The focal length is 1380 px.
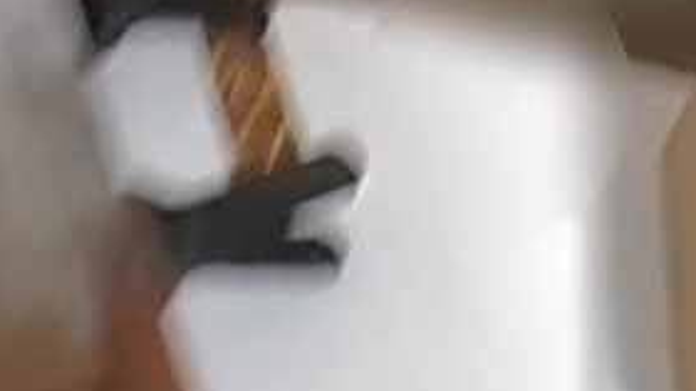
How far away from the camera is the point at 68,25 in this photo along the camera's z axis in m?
0.245

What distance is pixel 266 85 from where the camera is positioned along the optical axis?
1.635 feet

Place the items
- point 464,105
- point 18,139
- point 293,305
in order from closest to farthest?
1. point 18,139
2. point 293,305
3. point 464,105

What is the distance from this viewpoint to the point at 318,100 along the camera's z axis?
497 mm

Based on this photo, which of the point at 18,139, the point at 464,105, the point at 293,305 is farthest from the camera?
the point at 464,105

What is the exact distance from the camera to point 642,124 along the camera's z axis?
504mm

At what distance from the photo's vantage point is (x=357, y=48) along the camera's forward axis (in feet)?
1.664

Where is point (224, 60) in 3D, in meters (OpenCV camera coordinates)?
(-0.045, -0.049, 0.500)

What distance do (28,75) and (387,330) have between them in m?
0.238

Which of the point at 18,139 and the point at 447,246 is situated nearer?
the point at 18,139

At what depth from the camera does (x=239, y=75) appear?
498mm

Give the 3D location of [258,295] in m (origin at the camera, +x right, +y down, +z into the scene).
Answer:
(-0.029, 0.033, 0.455)

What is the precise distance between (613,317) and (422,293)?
0.063 m

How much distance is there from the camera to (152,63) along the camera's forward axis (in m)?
0.492

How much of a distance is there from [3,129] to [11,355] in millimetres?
38

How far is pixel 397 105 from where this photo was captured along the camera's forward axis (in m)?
0.497

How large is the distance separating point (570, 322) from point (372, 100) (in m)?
0.105

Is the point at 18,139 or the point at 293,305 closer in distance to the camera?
the point at 18,139

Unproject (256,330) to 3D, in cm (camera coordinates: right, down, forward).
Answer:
(-3.0, 4.4, 44.9)

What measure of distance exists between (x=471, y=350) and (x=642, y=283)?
0.215 ft

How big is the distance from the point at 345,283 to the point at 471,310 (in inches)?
1.64

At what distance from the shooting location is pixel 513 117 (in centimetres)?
49.9
